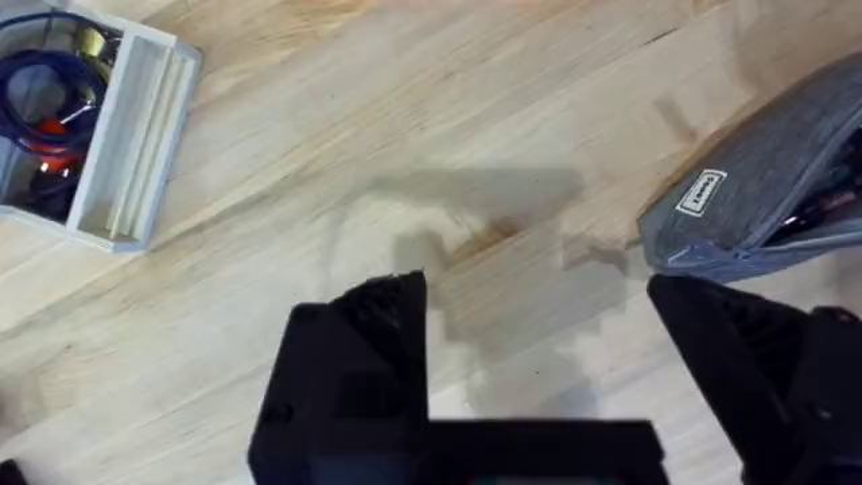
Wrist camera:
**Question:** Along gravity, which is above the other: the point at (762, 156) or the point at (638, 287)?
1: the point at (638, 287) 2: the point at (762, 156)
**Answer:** 2

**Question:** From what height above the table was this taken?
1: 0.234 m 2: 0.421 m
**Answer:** 2

